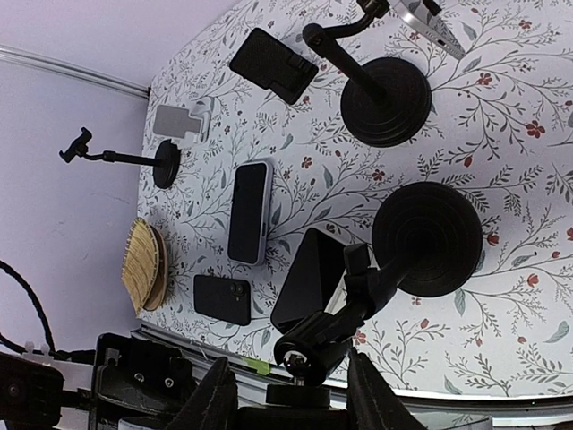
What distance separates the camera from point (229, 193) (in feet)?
1.62

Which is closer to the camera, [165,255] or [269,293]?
[269,293]

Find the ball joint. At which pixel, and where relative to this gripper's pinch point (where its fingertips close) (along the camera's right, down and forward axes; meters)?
(309, 352), offset (0.007, 0.002, 0.018)

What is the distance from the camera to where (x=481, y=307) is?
24.1 cm

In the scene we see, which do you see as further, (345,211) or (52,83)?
(52,83)

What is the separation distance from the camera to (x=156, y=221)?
2.183ft

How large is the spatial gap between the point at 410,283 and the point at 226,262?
0.981 feet

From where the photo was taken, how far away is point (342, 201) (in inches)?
14.03

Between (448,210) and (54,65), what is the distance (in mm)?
988

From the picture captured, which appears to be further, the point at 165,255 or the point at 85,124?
the point at 85,124

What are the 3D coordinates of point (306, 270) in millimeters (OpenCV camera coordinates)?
(23, 70, 364)

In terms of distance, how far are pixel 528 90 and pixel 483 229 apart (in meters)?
0.15

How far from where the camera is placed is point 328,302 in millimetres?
340

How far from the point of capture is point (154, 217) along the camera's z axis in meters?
0.68

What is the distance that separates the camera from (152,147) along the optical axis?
73.5cm

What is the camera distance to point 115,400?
12.7 cm

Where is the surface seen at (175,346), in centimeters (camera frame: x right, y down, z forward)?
(-24.5, 28.9, 59.0)

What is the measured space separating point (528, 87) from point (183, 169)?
60.1 cm
